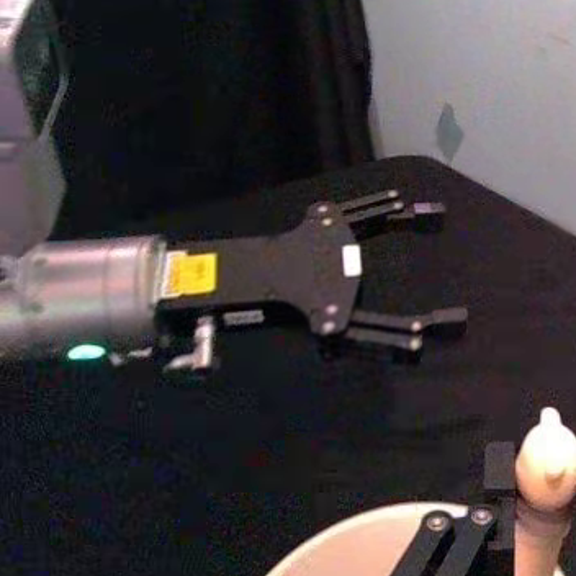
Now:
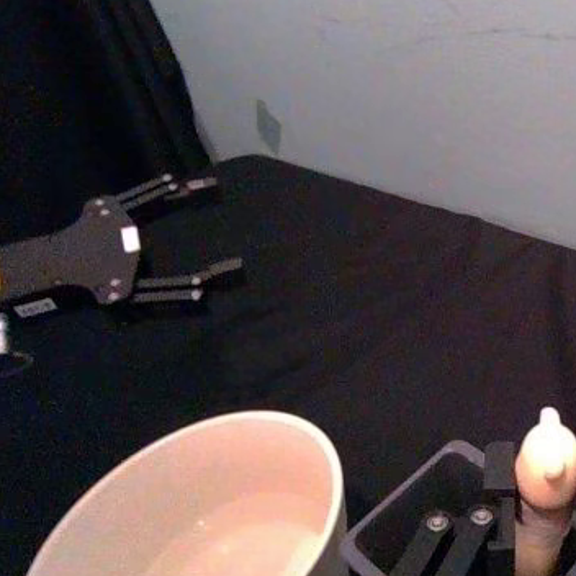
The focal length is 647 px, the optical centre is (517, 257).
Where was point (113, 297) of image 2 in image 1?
[328, 326]
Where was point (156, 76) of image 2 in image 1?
[345, 60]
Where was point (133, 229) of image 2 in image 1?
[355, 249]
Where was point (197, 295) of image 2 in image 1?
[416, 345]
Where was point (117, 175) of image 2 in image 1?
[285, 150]
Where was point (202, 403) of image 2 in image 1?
[366, 441]
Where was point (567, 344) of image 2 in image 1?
out of view
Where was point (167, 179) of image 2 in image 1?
[392, 194]
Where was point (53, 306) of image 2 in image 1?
[260, 319]
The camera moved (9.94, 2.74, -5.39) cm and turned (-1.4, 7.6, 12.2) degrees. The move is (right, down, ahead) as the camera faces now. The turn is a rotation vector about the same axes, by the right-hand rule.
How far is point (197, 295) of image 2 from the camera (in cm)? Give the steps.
Same point in image 1: (416, 345)
Lens distortion: small
With the camera's turn undone = (416, 345) rotated by (1.4, -7.6, -12.2) degrees = (347, 360)
Parallax in x = 347 - 197 = 150 px
Pixels from centre = 347 - 517 = -170 px
Depth = (focal length * move right - pixels from centre * move ahead) / parallax = (647 * 9.94 - (-170) * (-5.39)) / 150 = (6431.18 - 916.3) / 150 = 5514.88 / 150 = 36.8 cm
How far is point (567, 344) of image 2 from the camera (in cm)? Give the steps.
Same point in image 1: out of view, so can't triangulate
Estimated depth ~ 44.0 cm
